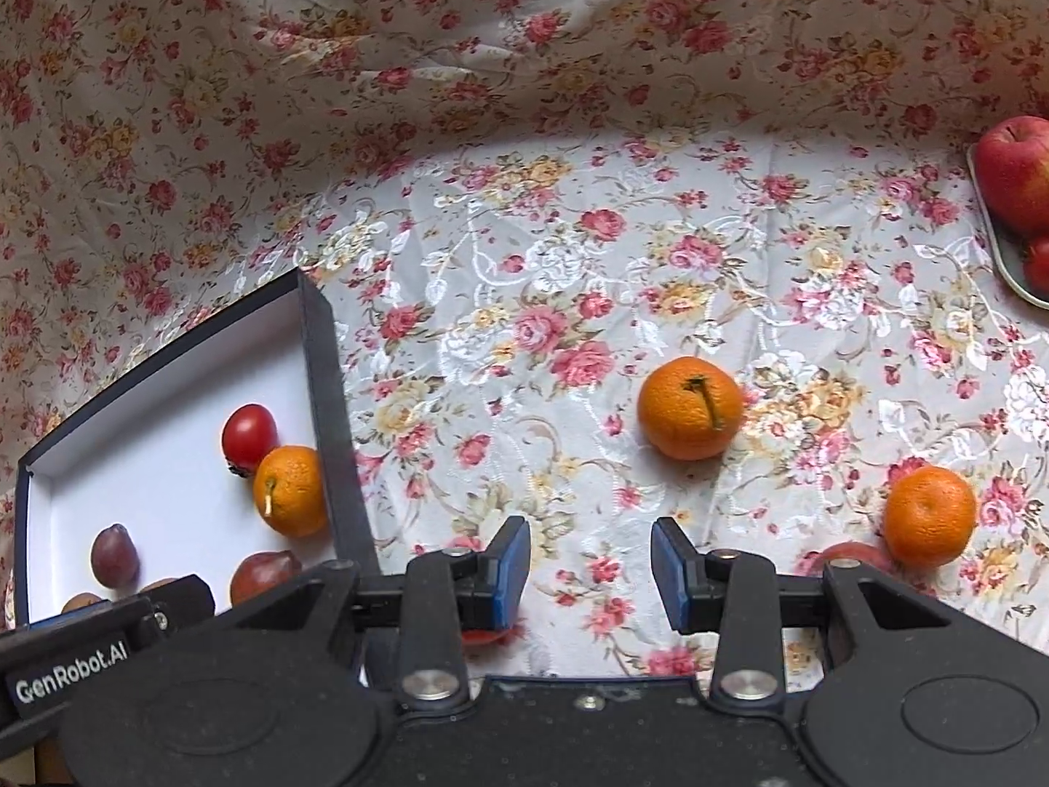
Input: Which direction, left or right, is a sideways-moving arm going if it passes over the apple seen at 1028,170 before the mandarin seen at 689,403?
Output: left
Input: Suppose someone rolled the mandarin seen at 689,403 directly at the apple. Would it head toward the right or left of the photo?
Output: right
